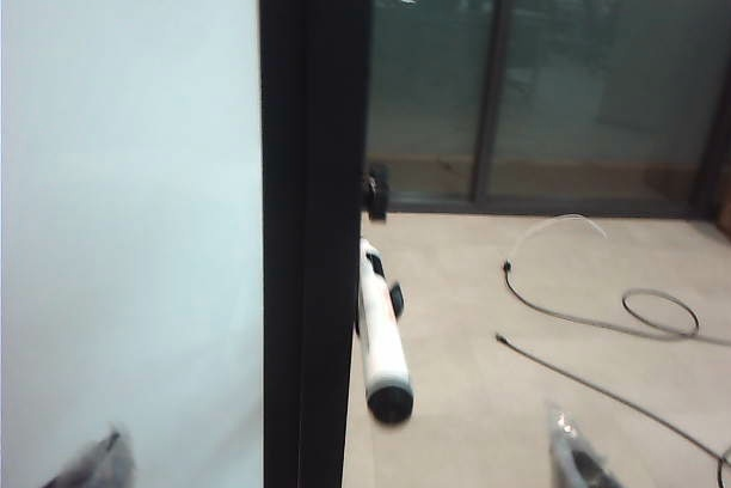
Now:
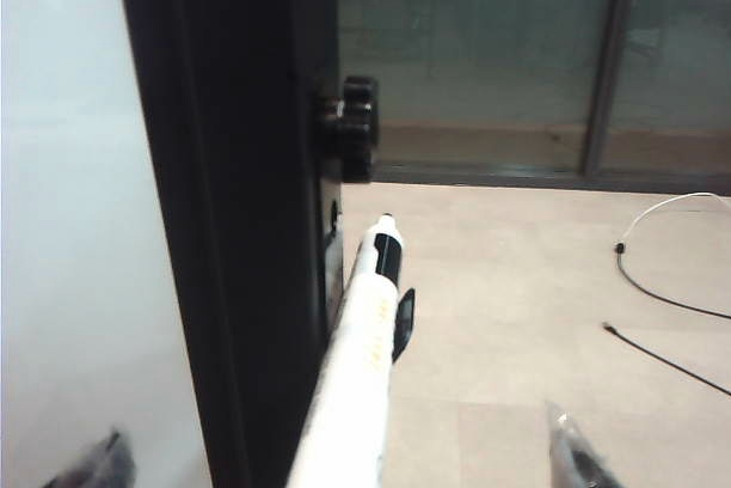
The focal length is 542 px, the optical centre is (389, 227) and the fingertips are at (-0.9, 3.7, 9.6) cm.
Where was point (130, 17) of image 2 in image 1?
[264, 116]
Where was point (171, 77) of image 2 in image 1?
[291, 161]
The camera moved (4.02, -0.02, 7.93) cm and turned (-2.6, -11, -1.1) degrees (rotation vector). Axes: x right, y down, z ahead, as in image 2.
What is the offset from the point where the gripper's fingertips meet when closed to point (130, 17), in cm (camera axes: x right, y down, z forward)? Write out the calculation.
Same point in image 1: (264, 116)
Lens distortion: small
Without the rotation = (264, 116) rotated by (2.6, 11, 1.1) degrees = (372, 92)
Disparity in x = 372 − 130 = 242 px
Pixels from centre = 372 − 389 = -17 px
Depth = (focal length × move right − pixels from centre × move ahead) / disparity = (542 × 4.02 − (-17) × 7.93) / 242 = (2178.84 − (-134.81)) / 242 = 2313.65 / 242 = 9.6 cm
Right of the camera = (x − centre x) × depth / focal length = (130 − 389) × 9.6 / 542 = -4.6 cm
Down from the camera = (y − centre y) × depth / focal length = (17 − 227) × 9.6 / 542 = -3.7 cm
From the fingertips = (right, down, depth) − fingertips = (-4.6, -3.7, 9.6) − (-0.9, 3.7, 9.6) = (-3.7, -7.4, 0.0) cm
Between the fingers? no
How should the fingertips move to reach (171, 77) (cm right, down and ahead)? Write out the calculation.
Same point in image 1: (291, 161)
Lens distortion: small
Without the rotation = (291, 161) rotated by (2.6, 11, 1.1) degrees = (397, 136)
Disparity in x = 397 − 171 = 226 px
Pixels from centre = 397 − 389 = 8 px
Depth = (focal length × move right − pixels from centre × move ahead) / disparity = (542 × 4.02 − 8 × 7.93) / 226 = (2178.84 − 63.44) / 226 = 2115.4 / 226 = 9.4 cm
Right of the camera = (x − centre x) × depth / focal length = (171 − 389) × 9.4 / 542 = -3.8 cm
Down from the camera = (y − centre y) × depth / focal length = (77 − 227) × 9.4 / 542 = -2.6 cm
From the fingertips = (right, down, depth) − fingertips = (-3.8, -2.6, 9.4) − (-0.9, 3.7, 9.6) = (-2.9, -6.3, -0.2) cm
Between the fingers? no
